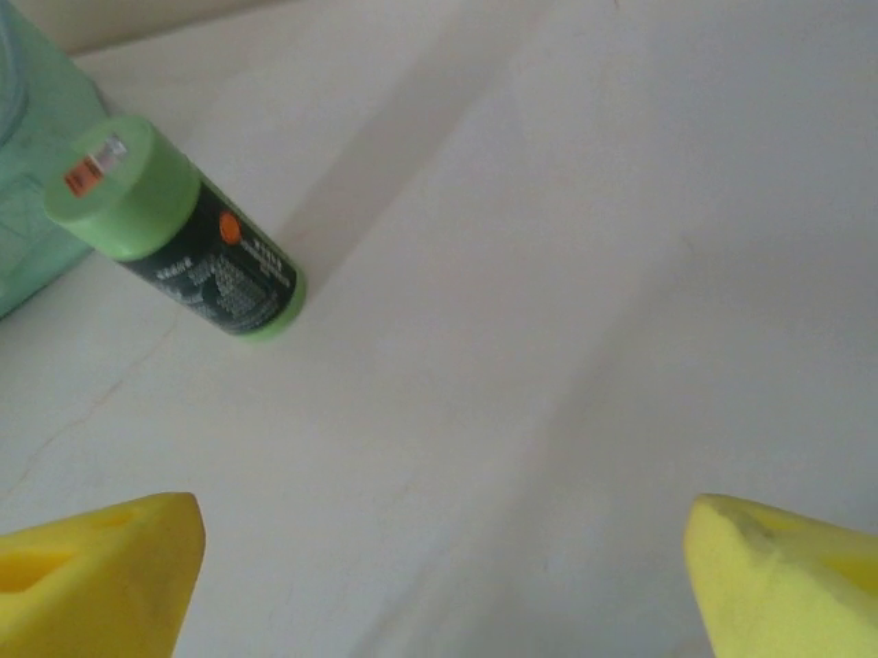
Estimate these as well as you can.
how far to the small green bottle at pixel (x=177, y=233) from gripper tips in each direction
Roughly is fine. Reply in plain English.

The fingertips need to go 100 millimetres left, 13 millimetres up and 127 millimetres forward.

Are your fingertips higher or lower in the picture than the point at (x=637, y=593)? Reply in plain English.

In the picture, the fingertips appear higher than the point at (x=637, y=593).

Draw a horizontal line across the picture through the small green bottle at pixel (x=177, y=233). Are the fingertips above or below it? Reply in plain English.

In the picture, the fingertips are below the small green bottle at pixel (x=177, y=233).

